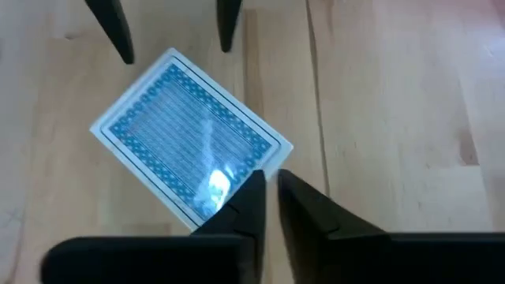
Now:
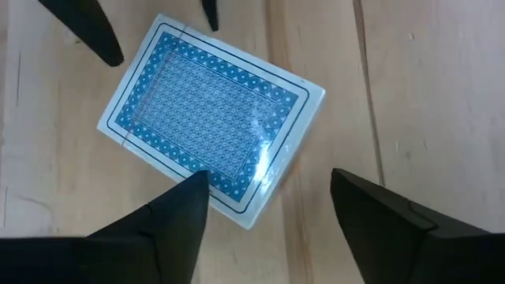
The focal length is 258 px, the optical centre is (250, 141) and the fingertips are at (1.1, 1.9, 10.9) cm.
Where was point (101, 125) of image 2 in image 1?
[94, 129]
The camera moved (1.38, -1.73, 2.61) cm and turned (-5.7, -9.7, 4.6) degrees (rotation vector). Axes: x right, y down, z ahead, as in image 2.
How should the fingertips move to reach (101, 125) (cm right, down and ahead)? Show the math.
In image 1: (94, 129)
Lens distortion: small
With the camera's turn undone = (94, 129) rotated by (5.7, 9.7, -4.6) degrees = (146, 115)
Disparity in x = 146 - 101 = 45 px
Pixels from centre = 146 - 250 = -104 px
Depth = (focal length * move right - pixels from centre * move ahead) / disparity = (258 * 1.38 - (-104) * 2.61) / 45 = (356.04 - (-271.44)) / 45 = 627.48 / 45 = 13.9 cm
Right of the camera = (x - centre x) * depth / focal length = (101 - 250) * 13.9 / 258 = -8.0 cm
Down from the camera = (y - centre y) * depth / focal length = (125 - 141) * 13.9 / 258 = -0.9 cm
Offset = (right, down, depth) - fingertips = (-8.0, -0.9, 13.9) - (1.1, 1.9, 10.9) = (-9.1, -2.8, 3.0) cm
Between the fingers? no
